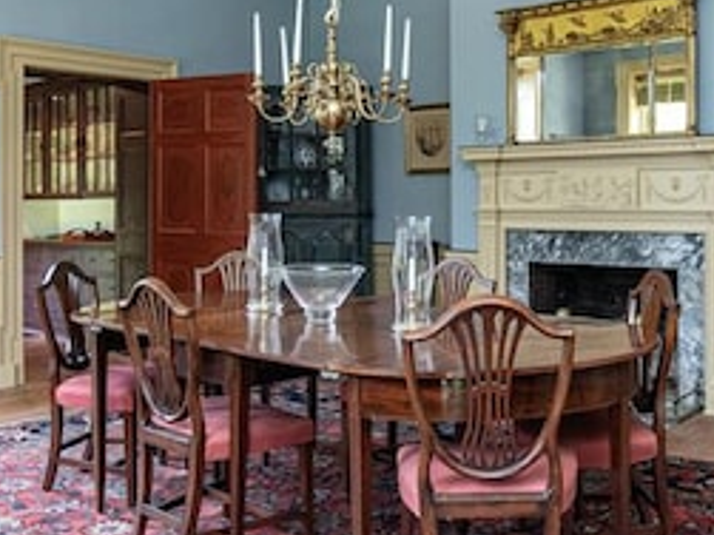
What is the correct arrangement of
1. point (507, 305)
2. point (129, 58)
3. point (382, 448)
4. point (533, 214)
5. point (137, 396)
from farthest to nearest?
point (129, 58), point (533, 214), point (382, 448), point (137, 396), point (507, 305)

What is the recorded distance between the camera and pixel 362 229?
6.96 metres

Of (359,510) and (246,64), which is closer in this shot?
(359,510)

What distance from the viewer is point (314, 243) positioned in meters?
6.78

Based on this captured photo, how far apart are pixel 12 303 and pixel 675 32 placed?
437 centimetres

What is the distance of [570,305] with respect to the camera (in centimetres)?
567

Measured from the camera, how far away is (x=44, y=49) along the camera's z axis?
238 inches

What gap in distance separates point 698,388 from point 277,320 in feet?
8.59

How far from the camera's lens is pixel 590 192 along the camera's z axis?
17.1 ft

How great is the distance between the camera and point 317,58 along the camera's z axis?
749 cm

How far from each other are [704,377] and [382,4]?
151 inches

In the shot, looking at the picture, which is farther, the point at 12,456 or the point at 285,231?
the point at 285,231

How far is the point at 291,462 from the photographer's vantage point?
4.35 metres

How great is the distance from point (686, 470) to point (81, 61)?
459 centimetres

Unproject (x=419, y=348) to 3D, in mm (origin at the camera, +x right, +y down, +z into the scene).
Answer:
(196, 236, 2777)

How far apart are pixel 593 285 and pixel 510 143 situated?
101 cm

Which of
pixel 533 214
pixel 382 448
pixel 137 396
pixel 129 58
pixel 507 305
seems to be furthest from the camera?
pixel 129 58

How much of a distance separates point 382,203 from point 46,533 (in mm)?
4106

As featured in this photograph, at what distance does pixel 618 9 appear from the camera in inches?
198

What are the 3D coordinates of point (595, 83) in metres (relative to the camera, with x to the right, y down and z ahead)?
(1.42, -1.09, 5.19)

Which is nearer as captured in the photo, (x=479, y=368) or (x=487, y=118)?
(x=479, y=368)

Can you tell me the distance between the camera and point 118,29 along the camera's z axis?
252 inches

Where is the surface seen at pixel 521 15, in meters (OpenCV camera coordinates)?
(1.04, -1.58, 5.49)
